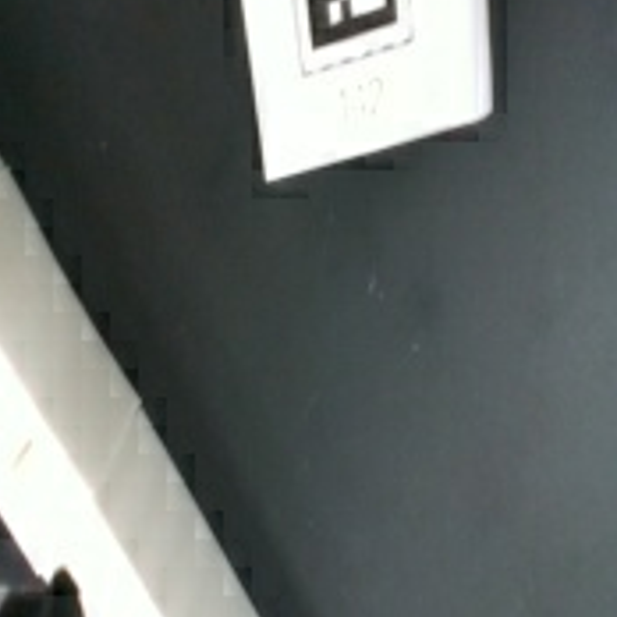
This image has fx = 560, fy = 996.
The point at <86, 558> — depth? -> 146 mm
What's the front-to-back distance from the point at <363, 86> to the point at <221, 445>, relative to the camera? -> 38 mm
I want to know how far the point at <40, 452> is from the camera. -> 141 mm
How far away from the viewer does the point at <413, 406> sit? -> 158 mm
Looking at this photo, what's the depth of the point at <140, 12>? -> 145 mm
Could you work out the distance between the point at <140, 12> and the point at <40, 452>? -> 66 mm
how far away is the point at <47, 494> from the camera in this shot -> 143 mm
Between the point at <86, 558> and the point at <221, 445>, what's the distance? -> 39 mm
